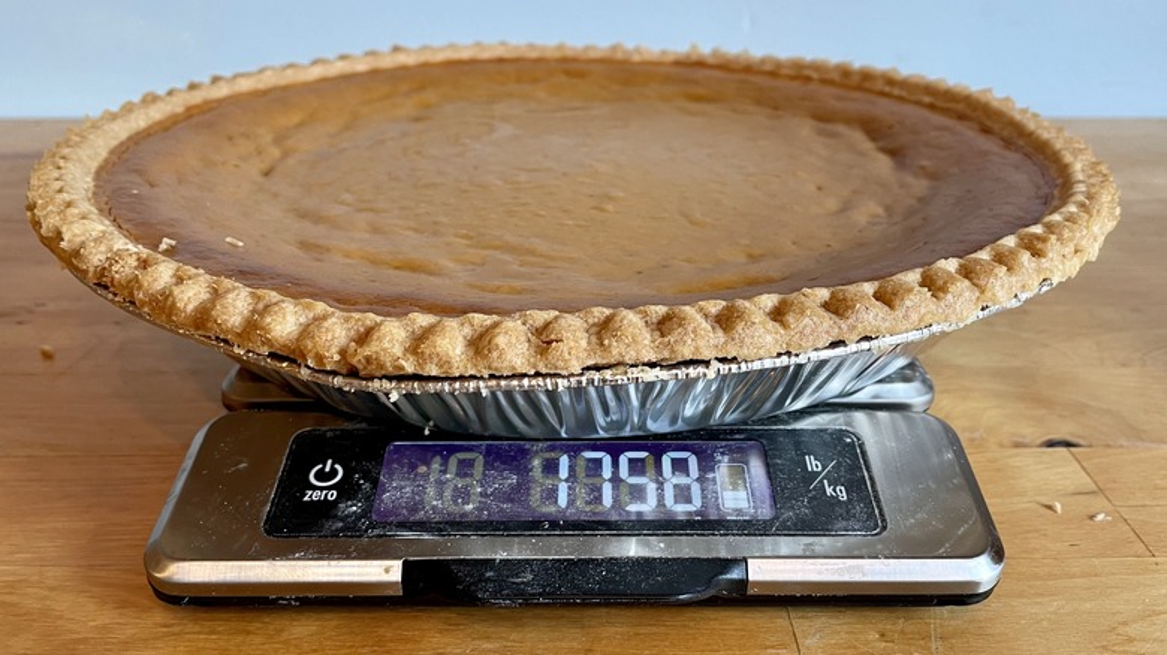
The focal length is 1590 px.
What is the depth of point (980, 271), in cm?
40.8
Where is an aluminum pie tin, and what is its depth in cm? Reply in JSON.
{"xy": [606, 386], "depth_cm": 39.8}
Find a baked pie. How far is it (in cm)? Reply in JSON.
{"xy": [567, 210], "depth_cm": 49.3}
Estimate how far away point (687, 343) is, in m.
0.38
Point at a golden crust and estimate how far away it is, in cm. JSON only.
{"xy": [567, 329], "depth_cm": 38.0}
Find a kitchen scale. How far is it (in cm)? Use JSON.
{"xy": [576, 510], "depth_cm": 41.3}
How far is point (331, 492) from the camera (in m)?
0.42
